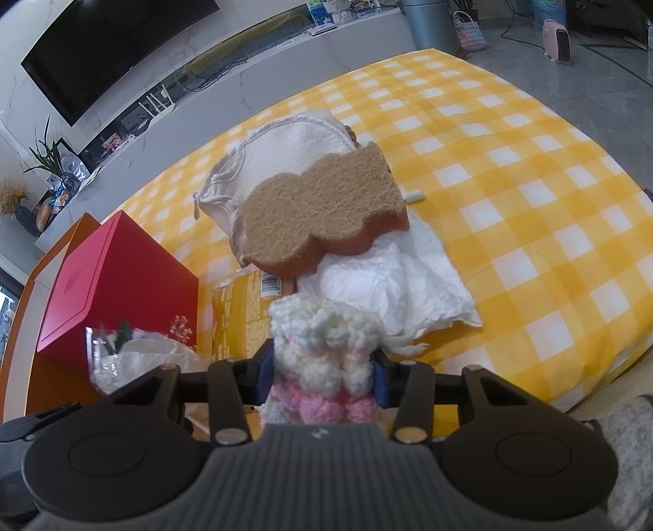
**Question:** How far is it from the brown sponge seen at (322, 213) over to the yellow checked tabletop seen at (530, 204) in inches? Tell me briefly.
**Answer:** Estimated: 7.1 in.

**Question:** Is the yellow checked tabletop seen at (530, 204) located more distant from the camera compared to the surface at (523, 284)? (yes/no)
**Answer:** Yes.

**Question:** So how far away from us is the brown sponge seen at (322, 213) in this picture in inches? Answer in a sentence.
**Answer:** The camera is 7.9 in from the brown sponge seen at (322, 213).

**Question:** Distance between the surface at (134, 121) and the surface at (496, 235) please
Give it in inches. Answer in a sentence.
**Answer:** That's roughly 82.5 in.

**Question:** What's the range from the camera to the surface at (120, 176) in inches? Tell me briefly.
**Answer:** Depth: 61.3 in.

